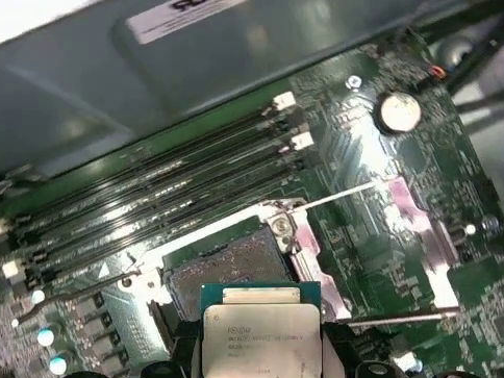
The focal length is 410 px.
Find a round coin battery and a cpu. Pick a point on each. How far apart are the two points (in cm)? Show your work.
Round coin battery: at (400, 111), depth ≈ 20.7 cm
Cpu: at (258, 352), depth ≈ 14.9 cm
Gap across the image ≈ 12.2 cm
Depth gap = 20.7 − 14.9 = 5.8 cm
Straight-line distance = √(gap across the image² + depth gap²) = √(12.2² + 5.8²) = 13.5 cm
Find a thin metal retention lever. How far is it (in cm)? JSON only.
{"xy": [327, 199], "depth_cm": 21.1}
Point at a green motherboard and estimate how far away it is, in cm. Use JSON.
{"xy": [374, 227], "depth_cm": 21.2}
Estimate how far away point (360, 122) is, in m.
0.213
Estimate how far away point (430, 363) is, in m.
0.210
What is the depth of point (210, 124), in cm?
21.0
